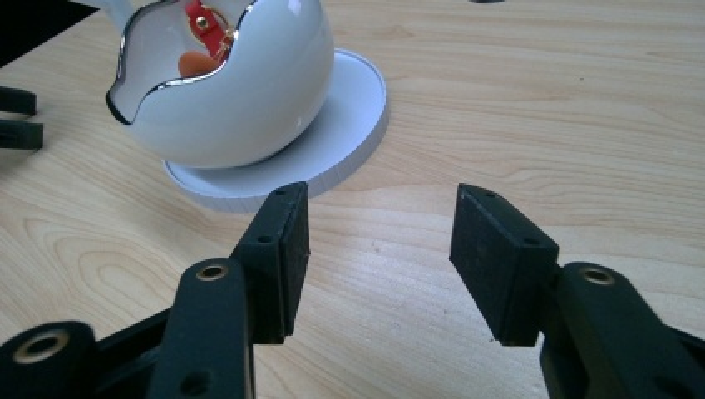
closer to camera (the point at x=132, y=334 vs the point at x=421, y=225) = The point at x=132, y=334
closer to camera (the point at x=627, y=376 vs the point at x=253, y=102) = The point at x=627, y=376
closer to camera (the point at x=512, y=366 vs the point at x=203, y=170) = The point at x=512, y=366
the point at x=335, y=268 camera distance = 7.4 inches
